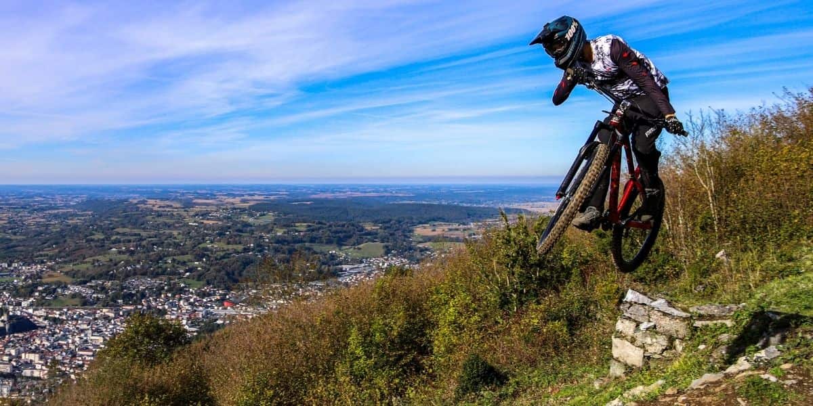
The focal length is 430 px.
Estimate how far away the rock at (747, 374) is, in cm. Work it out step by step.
Edges: (735, 376), (762, 371)
Physical size ~ 33.4 cm
Size in pixels = sqrt((762 - 735)**2 + (376 - 371)**2) = 27 px
Depth = focal length * physical size / size in pixels = 430 * 33.4 / 27 = 531.9 cm
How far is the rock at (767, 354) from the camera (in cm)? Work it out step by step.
Edges: (754, 360), (778, 349)
Physical size ~ 32.9 cm
Size in pixels = sqrt((778 - 754)**2 + (360 - 349)**2) = 26 px
Depth = focal length * physical size / size in pixels = 430 * 32.9 / 26 = 544.1 cm
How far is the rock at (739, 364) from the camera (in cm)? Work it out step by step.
Edges: (725, 373), (747, 357)
Physical size ~ 35.2 cm
Size in pixels = sqrt((747 - 725)**2 + (373 - 357)**2) = 27 px
Depth = focal length * physical size / size in pixels = 430 * 35.2 / 27 = 560.6 cm
